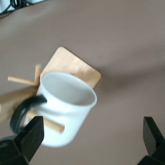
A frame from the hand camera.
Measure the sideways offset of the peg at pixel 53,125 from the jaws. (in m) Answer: Something like 0.05 m to the left.
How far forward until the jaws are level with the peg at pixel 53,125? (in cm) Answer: 4 cm or so.
